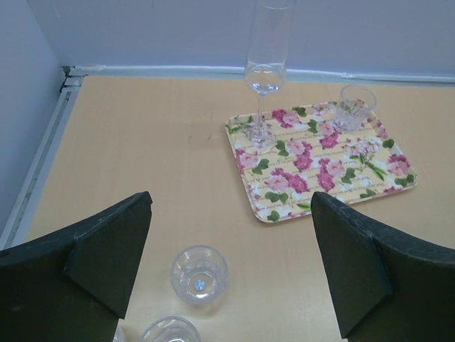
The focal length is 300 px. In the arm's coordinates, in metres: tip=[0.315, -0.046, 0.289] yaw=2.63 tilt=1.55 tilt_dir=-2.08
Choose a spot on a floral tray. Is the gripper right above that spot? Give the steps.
Floral tray: pixel (359, 165)
Going straight down, the gripper lands at: (220, 312)
Error right in the picture: about 0.233 m
Error up in the picture: about 0.236 m
Picture right, in the arm's axes = (cos(yaw), sin(yaw)) = (cos(2.63), sin(2.63)) = (-0.872, 0.490)
Picture up, in the arm's axes = (-sin(yaw), cos(yaw)) = (-0.490, -0.872)
Move = error right * picture right + error up * picture up = 0.233 * (-0.872, 0.490) + 0.236 * (-0.490, -0.872) = (-0.319, -0.092) m
Goal = tip + move = (0.315, -0.046) + (-0.319, -0.092) = (-0.004, -0.138) m
Length of the move = sqrt((-0.319)^2 + (-0.092)^2) = 0.332 m
Lined up (within 0.02 m)? 0.332 >= 0.02, so no
